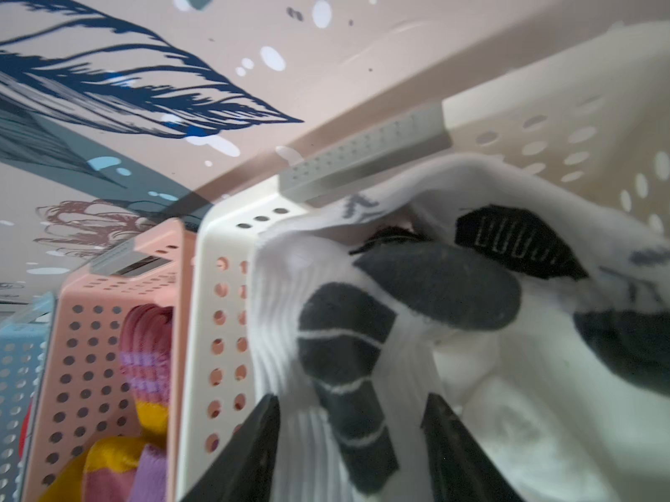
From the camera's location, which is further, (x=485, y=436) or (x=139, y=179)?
(x=139, y=179)

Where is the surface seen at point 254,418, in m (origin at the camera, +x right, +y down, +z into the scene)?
(-0.023, 0.045, 0.083)

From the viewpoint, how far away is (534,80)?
3.25 inches

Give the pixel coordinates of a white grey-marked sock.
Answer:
(346, 347)

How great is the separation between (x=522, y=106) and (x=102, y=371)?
0.392 meters

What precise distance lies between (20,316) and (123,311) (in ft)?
0.456

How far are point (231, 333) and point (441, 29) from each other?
202mm

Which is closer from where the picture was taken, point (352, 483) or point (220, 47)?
point (352, 483)

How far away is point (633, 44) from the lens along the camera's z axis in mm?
70

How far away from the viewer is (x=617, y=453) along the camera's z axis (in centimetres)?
11.3

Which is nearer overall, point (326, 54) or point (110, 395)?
point (326, 54)

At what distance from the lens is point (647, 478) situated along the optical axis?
10.7cm

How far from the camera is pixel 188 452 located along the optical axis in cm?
14.2

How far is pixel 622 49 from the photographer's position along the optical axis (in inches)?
2.82

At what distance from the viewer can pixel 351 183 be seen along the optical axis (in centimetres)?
13.0

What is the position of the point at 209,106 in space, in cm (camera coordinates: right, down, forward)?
(-8.7, -9.4, 20.0)

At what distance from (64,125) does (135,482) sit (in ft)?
0.803

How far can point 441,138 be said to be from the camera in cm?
10.2
